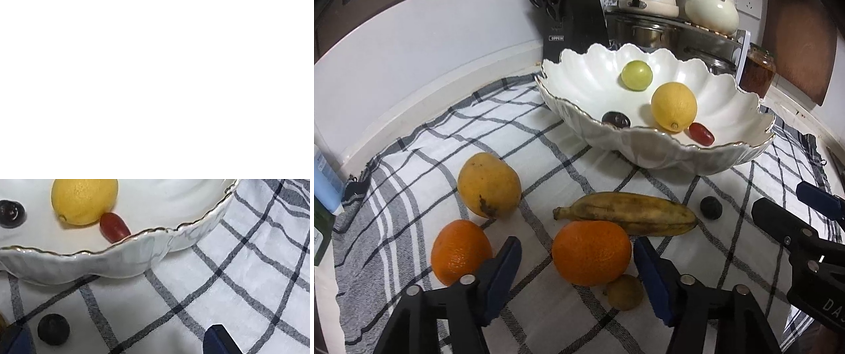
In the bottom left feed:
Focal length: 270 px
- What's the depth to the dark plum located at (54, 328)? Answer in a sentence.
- That's 16.5 cm.
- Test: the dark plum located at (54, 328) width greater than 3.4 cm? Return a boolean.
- false
